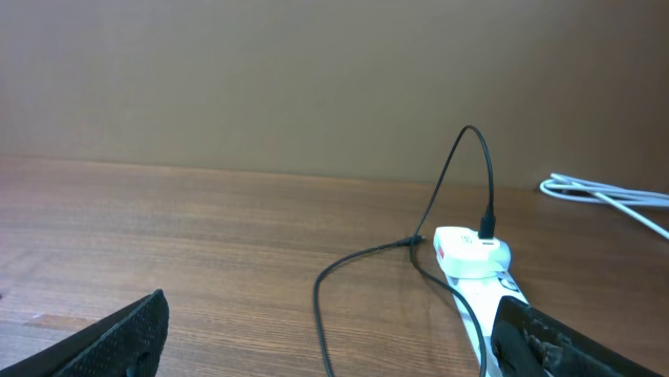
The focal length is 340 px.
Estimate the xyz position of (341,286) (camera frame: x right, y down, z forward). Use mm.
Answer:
(7, 106, 371)

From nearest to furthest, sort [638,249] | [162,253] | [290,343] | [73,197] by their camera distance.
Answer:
1. [290,343]
2. [162,253]
3. [638,249]
4. [73,197]

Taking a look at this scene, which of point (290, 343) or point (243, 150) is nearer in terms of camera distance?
point (290, 343)

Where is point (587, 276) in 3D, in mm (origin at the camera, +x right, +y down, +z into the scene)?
(295, 103, 396)

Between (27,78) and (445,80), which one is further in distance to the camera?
(27,78)

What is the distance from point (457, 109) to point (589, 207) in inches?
10.44

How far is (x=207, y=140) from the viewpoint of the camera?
0.633 metres

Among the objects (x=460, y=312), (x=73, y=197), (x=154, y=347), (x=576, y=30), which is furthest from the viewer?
(x=73, y=197)

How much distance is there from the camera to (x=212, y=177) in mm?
617

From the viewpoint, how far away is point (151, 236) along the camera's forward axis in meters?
0.447

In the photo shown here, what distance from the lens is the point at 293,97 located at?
582 millimetres

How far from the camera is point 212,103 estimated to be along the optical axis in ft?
1.973

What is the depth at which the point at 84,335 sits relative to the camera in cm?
6.7

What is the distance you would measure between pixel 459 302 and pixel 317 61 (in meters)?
0.413

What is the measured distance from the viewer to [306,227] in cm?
47.8

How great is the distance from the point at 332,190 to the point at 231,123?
0.223 m

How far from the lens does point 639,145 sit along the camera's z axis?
1.824ft

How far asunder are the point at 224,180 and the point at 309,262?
0.281 meters

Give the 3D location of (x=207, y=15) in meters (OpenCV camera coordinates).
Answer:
(-0.204, -0.277, 0.538)

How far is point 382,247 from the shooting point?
0.436m

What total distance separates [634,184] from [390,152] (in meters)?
0.422

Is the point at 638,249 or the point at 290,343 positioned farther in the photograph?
the point at 638,249

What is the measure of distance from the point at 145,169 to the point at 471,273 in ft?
1.955
